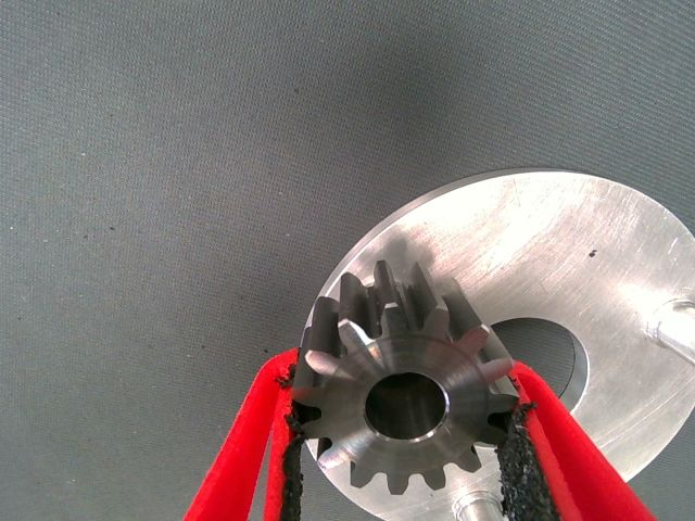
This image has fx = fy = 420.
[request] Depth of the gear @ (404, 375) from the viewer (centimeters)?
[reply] About 8.1 centimeters
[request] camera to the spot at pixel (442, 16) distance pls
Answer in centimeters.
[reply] About 10.3 centimeters
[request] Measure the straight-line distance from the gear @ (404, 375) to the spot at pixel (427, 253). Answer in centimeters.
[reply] About 4.5 centimeters
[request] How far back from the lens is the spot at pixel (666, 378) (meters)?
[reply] About 0.140 meters
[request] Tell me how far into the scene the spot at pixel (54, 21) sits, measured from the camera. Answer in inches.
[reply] About 3.8 inches
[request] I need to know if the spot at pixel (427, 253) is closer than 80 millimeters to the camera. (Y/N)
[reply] N
